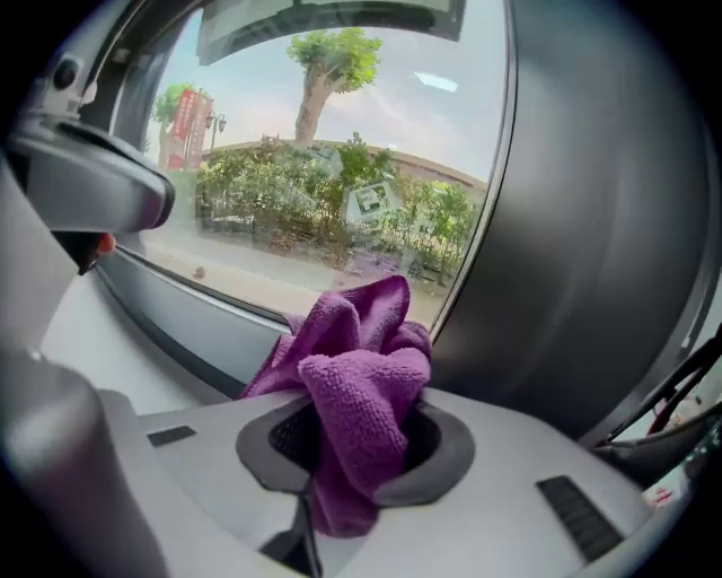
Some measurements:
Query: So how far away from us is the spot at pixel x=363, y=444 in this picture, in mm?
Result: 54
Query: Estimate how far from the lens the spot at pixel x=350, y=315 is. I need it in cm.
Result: 9.1
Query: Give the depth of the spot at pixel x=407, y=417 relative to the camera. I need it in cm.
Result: 6.6
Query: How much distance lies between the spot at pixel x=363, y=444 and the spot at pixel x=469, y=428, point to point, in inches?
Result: 1.6
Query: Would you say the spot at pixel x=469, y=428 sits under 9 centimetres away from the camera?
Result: Yes.
